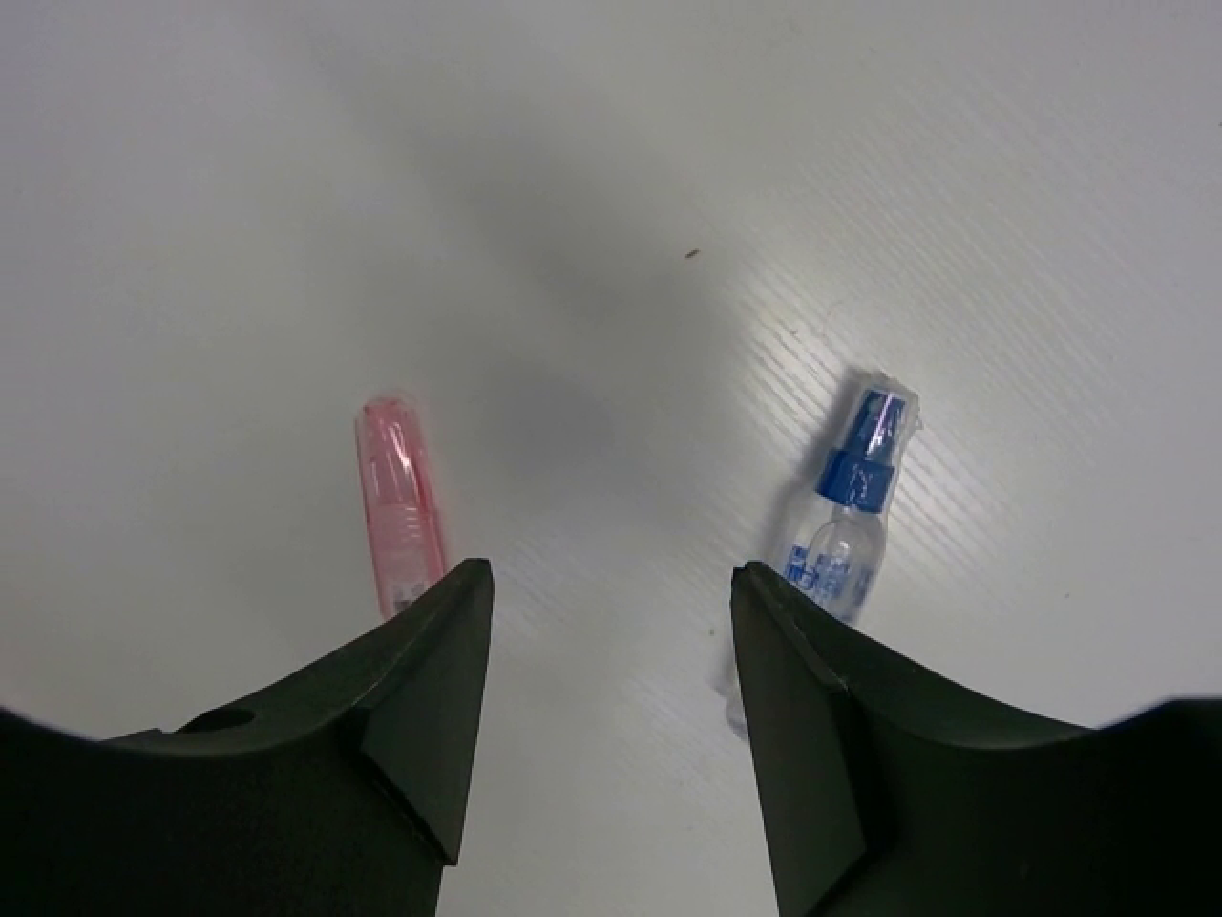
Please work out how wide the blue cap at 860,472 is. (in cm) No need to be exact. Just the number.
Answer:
2
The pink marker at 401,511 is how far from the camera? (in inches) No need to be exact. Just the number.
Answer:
11
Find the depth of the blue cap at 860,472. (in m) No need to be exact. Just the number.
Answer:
0.24
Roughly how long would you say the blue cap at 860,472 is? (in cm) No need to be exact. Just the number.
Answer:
4
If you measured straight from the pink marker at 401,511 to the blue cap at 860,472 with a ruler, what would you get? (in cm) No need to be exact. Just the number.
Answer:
16
